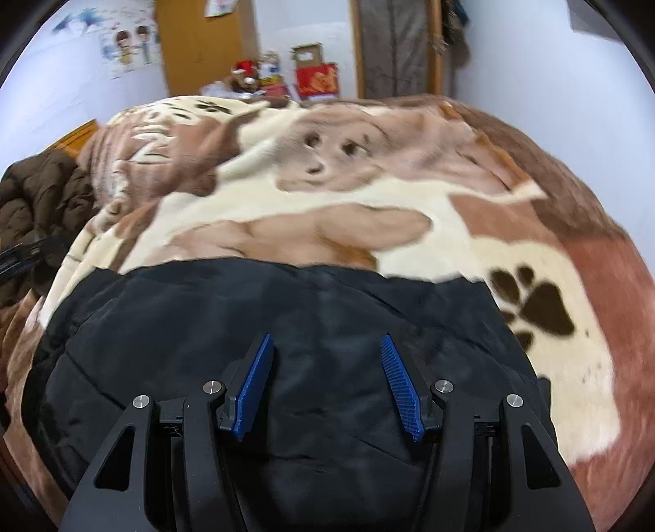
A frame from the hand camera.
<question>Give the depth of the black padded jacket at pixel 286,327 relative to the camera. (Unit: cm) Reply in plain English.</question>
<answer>Close to 13.3 cm.</answer>
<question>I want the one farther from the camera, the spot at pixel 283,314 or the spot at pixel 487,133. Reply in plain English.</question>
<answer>The spot at pixel 487,133 is deeper.</answer>
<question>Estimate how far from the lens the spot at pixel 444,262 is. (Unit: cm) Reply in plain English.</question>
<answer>The depth is 25.7 cm.</answer>
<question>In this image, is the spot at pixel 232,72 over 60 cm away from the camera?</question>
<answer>Yes.</answer>
